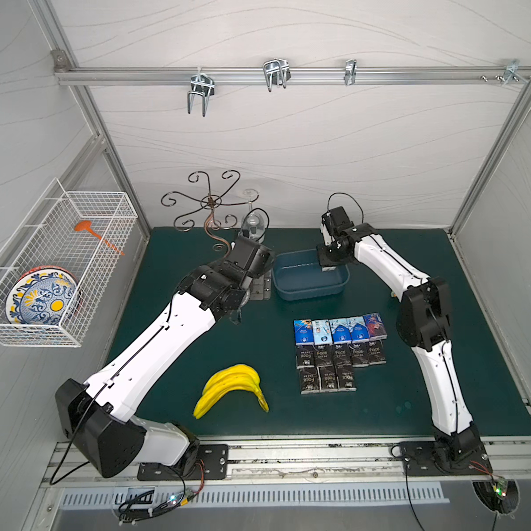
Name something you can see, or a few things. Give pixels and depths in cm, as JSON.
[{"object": "white blue tissue pack", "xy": [323, 335], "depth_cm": 93.2}, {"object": "black tissue pack top", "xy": [376, 353], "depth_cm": 90.5}, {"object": "dark blue tissue pack", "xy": [303, 328], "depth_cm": 94.4}, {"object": "red blue tissue pack", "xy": [374, 321], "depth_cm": 95.9}, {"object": "black tissue pack on edge", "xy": [309, 377], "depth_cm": 85.6}, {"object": "tilted black Face pack", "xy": [328, 375], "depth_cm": 86.3}]
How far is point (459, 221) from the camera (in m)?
1.212
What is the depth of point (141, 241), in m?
1.240
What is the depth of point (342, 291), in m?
1.054
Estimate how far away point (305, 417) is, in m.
0.822
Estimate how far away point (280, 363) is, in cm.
89.9
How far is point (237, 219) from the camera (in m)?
0.806
